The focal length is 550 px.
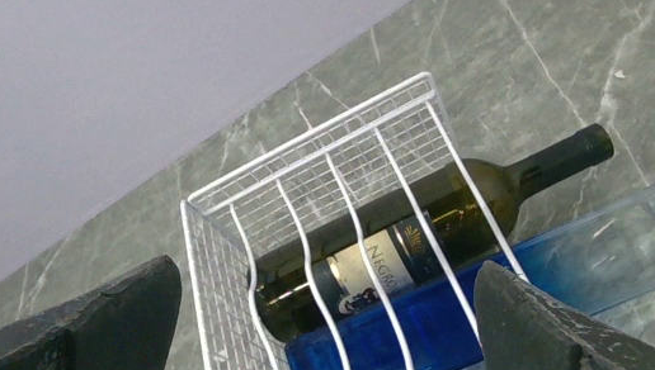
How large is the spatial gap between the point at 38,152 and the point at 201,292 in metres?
0.36

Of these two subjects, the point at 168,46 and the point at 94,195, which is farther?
the point at 94,195

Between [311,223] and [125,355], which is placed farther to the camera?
[311,223]

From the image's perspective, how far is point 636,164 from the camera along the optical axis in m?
0.43

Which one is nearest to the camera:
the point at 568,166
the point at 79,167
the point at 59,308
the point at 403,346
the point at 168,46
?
the point at 59,308

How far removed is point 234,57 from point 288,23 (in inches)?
2.84

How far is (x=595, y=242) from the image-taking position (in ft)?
1.11

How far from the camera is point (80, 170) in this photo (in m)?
0.64

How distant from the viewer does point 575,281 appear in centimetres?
33.9

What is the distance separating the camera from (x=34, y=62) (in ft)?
1.81

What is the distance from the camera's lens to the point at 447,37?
594 millimetres

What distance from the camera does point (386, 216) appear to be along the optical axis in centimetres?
40.5

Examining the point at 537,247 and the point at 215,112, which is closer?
the point at 537,247

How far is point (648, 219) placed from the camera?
332mm

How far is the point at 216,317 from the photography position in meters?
0.36

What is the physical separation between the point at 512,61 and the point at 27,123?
50.5 centimetres

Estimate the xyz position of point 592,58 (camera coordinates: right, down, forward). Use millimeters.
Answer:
(246, -117, 500)

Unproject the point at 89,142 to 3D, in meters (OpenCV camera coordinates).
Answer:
(-0.267, -0.047, 0.627)

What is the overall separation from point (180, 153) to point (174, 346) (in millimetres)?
247

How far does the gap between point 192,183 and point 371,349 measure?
0.35m

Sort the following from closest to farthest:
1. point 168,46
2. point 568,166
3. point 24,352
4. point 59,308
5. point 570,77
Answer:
point 24,352, point 59,308, point 568,166, point 570,77, point 168,46

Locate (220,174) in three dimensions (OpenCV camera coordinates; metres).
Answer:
(-0.121, -0.012, 0.627)

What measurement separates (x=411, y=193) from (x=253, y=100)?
342 millimetres
